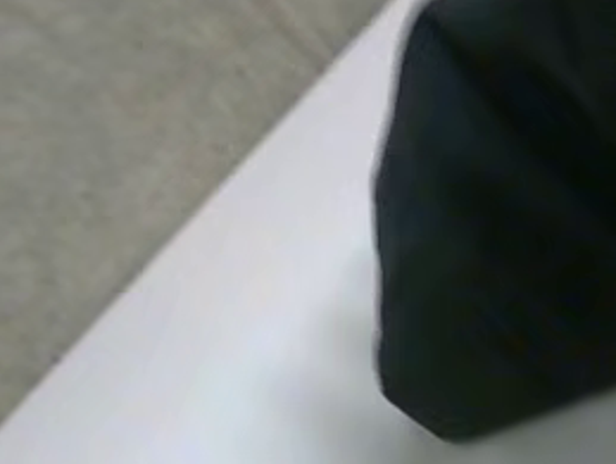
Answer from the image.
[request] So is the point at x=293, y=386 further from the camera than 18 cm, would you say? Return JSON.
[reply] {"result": true}
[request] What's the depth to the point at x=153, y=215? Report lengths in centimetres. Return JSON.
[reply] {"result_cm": 54.0}
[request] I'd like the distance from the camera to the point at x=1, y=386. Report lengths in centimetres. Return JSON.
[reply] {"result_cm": 51.7}
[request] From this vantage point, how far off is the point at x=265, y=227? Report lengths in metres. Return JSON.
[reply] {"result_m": 0.440}
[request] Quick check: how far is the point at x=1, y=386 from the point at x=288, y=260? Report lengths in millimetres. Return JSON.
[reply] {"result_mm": 205}
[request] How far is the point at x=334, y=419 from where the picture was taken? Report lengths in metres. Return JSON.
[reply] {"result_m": 0.279}
